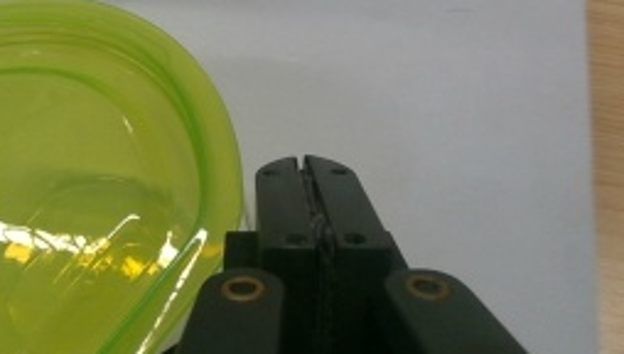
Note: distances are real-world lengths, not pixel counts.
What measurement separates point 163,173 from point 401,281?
0.103 meters

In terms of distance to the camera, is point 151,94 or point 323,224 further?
point 151,94

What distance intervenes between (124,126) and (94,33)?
0.034 m

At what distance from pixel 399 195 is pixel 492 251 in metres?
0.031

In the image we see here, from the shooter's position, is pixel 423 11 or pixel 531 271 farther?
pixel 423 11

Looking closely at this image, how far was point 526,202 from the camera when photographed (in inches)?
6.60

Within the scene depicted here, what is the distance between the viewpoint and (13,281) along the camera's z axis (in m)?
0.144

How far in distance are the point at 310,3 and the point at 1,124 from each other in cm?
12.0

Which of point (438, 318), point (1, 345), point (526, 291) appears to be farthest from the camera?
point (526, 291)

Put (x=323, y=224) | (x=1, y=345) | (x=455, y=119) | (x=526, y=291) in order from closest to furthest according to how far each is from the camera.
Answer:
(x=323, y=224) → (x=1, y=345) → (x=526, y=291) → (x=455, y=119)

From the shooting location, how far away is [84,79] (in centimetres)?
16.7

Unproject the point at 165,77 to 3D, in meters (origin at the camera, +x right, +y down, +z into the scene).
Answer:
(-0.046, -0.031, 0.164)

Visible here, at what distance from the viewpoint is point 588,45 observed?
0.196m

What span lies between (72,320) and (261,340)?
0.092m

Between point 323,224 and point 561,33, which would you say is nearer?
point 323,224

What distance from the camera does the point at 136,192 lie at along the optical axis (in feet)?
0.523

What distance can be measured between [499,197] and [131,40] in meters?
0.125

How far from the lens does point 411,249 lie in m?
0.160

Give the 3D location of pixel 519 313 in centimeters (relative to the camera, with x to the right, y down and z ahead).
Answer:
(5.6, 3.7, 15.1)

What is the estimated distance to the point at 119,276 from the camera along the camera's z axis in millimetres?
139

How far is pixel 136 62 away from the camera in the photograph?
166 millimetres

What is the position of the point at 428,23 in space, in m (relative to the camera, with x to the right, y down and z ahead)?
(0.042, -0.056, 0.201)

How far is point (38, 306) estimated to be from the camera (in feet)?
0.449
